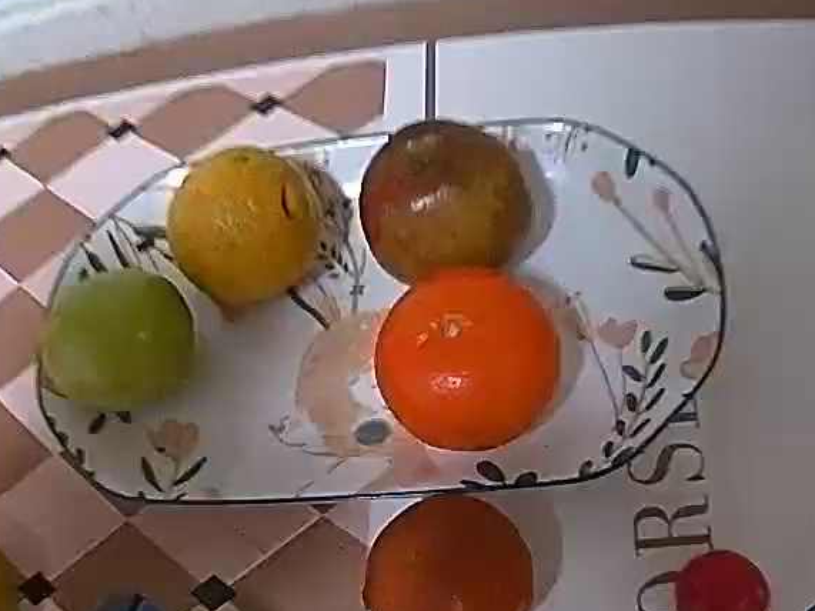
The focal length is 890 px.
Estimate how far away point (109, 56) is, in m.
0.460
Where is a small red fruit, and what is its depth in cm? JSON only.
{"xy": [718, 590], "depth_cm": 27.7}
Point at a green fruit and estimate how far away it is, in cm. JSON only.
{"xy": [116, 351], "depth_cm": 31.4}
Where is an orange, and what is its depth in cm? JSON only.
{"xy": [466, 351], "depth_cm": 28.9}
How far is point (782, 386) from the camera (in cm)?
32.9
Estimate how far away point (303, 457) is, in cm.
32.7
